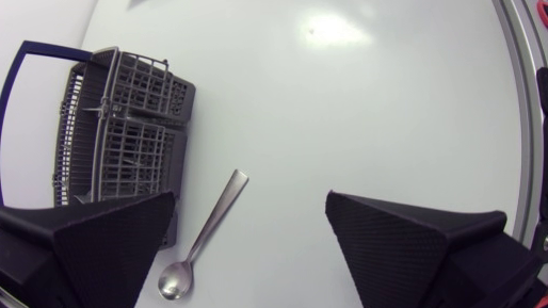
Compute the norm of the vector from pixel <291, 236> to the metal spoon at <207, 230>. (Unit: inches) 3.8 inches
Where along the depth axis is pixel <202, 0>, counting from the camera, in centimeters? 28.6 centimeters
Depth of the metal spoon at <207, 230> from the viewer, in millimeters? 254 millimeters
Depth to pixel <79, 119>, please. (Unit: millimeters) 199 millimeters
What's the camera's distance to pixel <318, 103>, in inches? 8.5 inches
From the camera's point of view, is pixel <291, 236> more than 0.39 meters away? No
